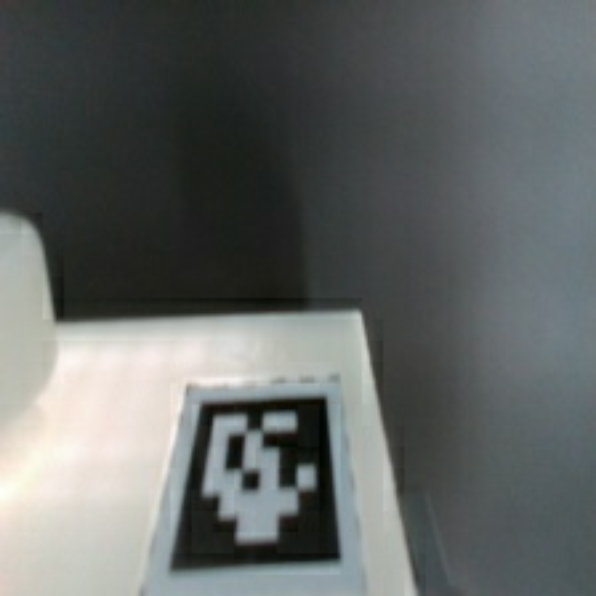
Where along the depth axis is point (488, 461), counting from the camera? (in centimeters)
~11.0 cm
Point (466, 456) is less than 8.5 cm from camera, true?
no
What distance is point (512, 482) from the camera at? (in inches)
~4.4 in
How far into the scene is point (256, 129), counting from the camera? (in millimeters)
~86 mm
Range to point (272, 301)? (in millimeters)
~97 mm
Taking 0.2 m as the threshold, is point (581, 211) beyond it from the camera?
no
